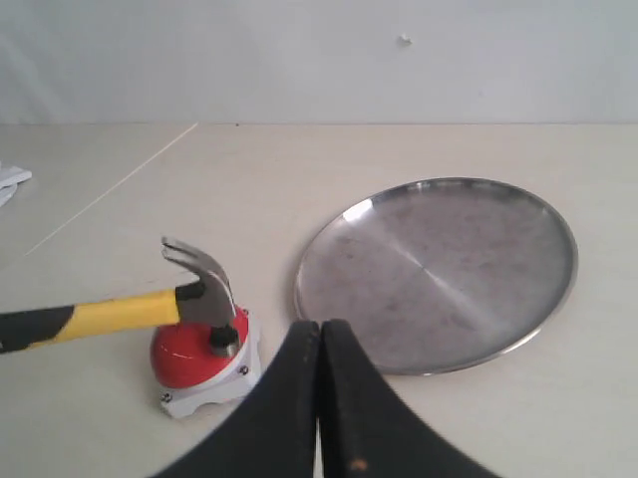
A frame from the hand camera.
Depth order question: does the spot at pixel (368, 255) come after the spot at pixel (348, 98) going away from the camera? nope
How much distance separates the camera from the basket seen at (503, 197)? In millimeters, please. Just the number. not visible
how far between the plate seen at (439, 263) and the spot at pixel (186, 447)
In millimeters, please. Just the number. 272
